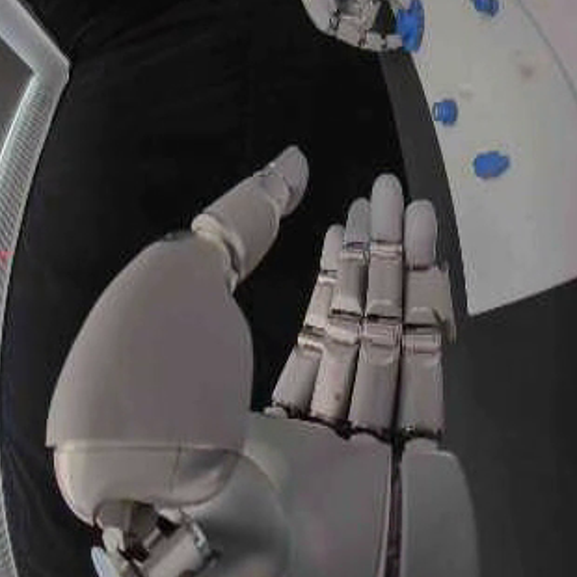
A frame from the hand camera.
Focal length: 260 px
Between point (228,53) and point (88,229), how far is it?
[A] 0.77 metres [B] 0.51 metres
[A] 0.77 metres
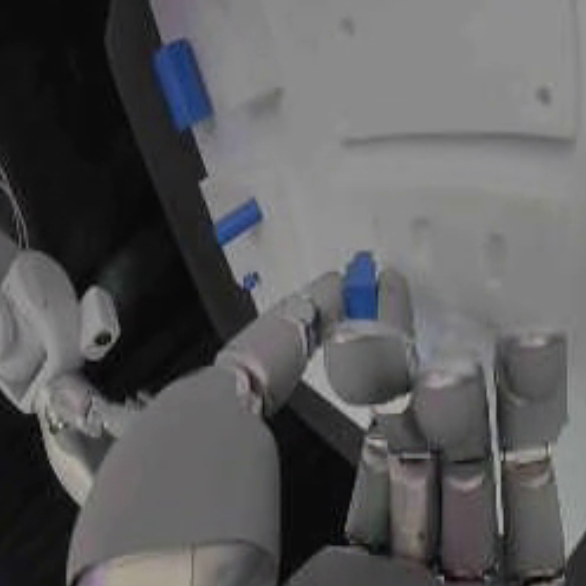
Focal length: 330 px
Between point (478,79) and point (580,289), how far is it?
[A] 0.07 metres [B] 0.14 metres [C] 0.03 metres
[A] 0.07 metres
